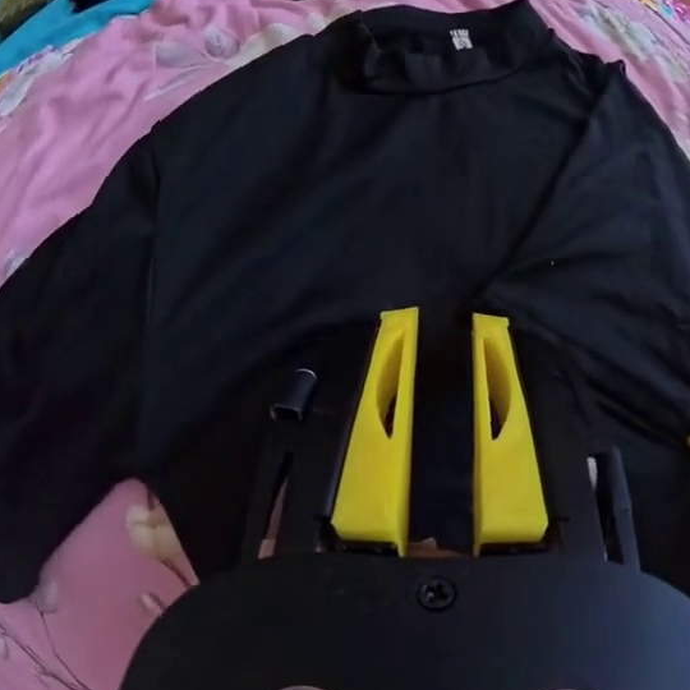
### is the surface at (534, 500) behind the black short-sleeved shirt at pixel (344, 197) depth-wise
no

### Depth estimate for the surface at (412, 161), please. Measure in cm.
19.9 centimeters

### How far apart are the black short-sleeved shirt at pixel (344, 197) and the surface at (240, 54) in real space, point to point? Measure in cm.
17.2 centimeters

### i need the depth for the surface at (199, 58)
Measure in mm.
228 millimeters

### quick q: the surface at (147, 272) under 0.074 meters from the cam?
no

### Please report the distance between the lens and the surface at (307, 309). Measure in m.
0.179 meters

